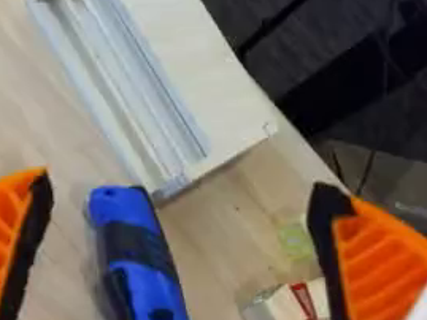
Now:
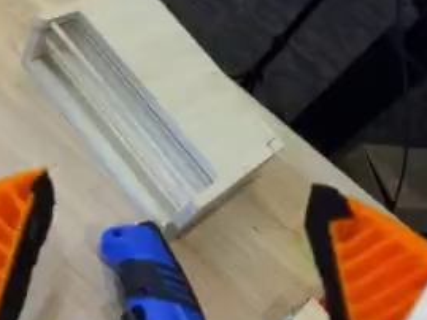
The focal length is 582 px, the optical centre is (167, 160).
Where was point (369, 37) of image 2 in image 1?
[352, 35]
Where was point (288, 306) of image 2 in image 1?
[259, 288]
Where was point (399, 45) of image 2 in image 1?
[385, 49]
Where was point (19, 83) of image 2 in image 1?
[21, 23]
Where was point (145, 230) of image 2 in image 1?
[135, 194]
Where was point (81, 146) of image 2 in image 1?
[76, 99]
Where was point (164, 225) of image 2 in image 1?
[151, 192]
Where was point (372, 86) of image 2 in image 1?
[351, 84]
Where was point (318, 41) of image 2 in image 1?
[303, 32]
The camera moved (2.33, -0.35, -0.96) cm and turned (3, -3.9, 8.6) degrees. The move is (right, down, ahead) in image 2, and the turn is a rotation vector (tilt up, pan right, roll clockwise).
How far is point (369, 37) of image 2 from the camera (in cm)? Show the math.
In image 1: (352, 35)
Lens distortion: small
Without the rotation = (352, 35) rotated by (-3, 3.9, -8.6) degrees = (375, 35)
Disparity in x = 375 - 369 = 6 px, too small to triangulate
Depth by eye ~ 237.8 cm
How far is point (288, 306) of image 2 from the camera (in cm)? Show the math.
In image 1: (259, 288)
Lens distortion: small
Without the rotation = (259, 288) rotated by (-3, 3.9, -8.6) degrees = (322, 304)
Disparity in x = 322 - 288 = 34 px
Pixels from centre = 322 - 167 = 155 px
Depth = (focal length * move right - pixels from centre * move ahead) / disparity = (582 * 2.33 - 155 * (-0.96)) / 34 = (1356.06 - (-148.8)) / 34 = 1504.86 / 34 = 44.3 cm
